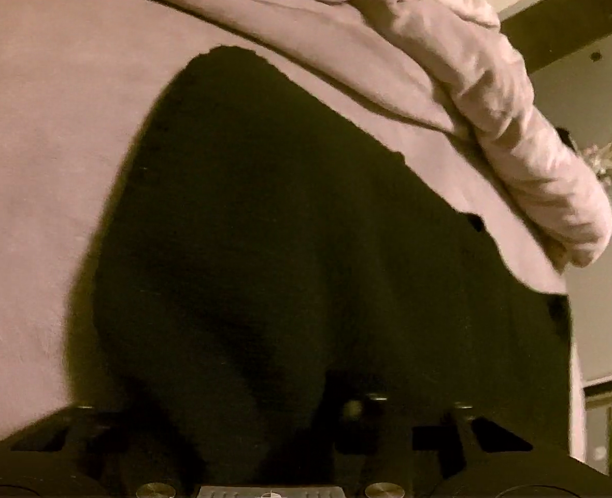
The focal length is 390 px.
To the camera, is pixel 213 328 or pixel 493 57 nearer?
pixel 213 328

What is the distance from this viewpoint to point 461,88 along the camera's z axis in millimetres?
404

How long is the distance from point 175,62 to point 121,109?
55mm

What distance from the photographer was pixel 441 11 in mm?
366

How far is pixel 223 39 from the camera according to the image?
0.744ft

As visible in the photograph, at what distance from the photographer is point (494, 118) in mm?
434

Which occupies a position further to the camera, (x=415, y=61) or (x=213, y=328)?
(x=415, y=61)

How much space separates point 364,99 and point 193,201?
274 mm

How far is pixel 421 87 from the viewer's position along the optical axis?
1.268 feet

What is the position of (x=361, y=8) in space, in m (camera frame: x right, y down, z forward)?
(0.062, -0.244, 0.332)

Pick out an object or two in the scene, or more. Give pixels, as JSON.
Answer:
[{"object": "garment", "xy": [295, 230]}]

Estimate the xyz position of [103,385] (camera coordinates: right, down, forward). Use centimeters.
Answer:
(-6.6, 4.4, 10.8)

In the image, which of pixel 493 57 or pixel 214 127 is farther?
pixel 493 57

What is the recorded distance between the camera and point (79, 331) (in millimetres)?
109

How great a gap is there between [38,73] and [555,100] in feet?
9.878

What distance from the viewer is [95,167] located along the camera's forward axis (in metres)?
0.135

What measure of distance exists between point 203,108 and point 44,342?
0.105m

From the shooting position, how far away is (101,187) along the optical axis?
134 millimetres
